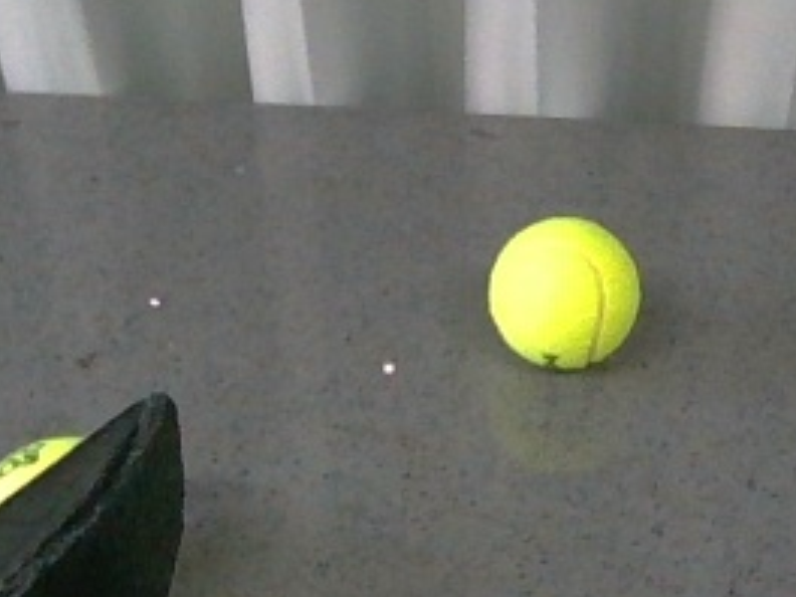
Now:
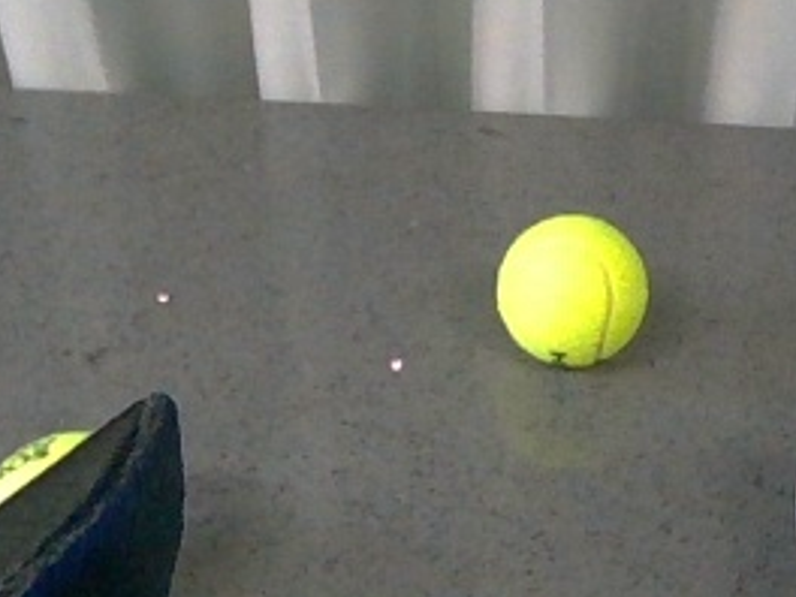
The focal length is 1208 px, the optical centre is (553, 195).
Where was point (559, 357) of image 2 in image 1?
[551, 359]
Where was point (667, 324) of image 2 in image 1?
[660, 326]
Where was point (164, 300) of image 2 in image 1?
[155, 303]
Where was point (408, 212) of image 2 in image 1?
[401, 215]
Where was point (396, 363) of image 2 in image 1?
[388, 366]
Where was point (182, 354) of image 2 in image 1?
[174, 358]
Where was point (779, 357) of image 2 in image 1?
[772, 358]
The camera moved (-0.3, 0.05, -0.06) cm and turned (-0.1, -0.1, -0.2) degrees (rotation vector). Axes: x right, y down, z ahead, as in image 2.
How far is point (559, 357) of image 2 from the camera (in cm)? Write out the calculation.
Same point in image 1: (551, 359)
Lens distortion: small
With the camera's turn undone = (551, 359) rotated by (0.1, 0.1, 0.2) degrees = (553, 357)
Parallax in x = 553 − 559 = -6 px, too small to triangulate
Depth by eye ≈ 53.8 cm
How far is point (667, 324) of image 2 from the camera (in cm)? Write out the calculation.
Same point in image 1: (660, 326)
Lens distortion: small
With the camera's turn undone = (660, 326) rotated by (0.1, 0.1, 0.2) degrees = (662, 324)
Parallax in x = 662 − 667 = -5 px, too small to triangulate
Depth by eye ≈ 58.2 cm
